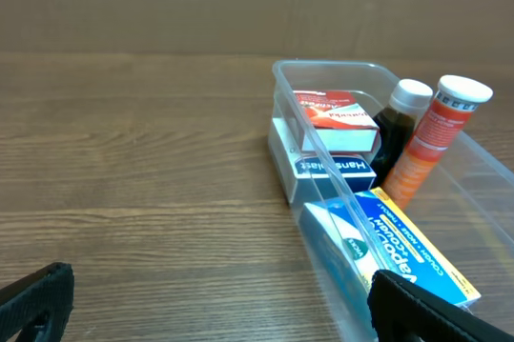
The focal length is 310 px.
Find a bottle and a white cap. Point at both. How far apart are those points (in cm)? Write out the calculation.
Bottle: pixel (413, 93), depth ≈ 26.5 cm
White cap: pixel (460, 88), depth ≈ 22.1 cm
Gap in the image plane ≈ 0.9 cm
Depth gap = 26.5 - 22.1 = 4.4 cm
Total distance = sqrt(gap in the image plane^2 + depth gap^2) = sqrt(0.9^2 + 4.4^2) = 4.5 cm
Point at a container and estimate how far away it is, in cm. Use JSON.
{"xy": [465, 208], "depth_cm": 23.7}
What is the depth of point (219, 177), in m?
0.337
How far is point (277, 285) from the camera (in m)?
0.249
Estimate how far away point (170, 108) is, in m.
0.433
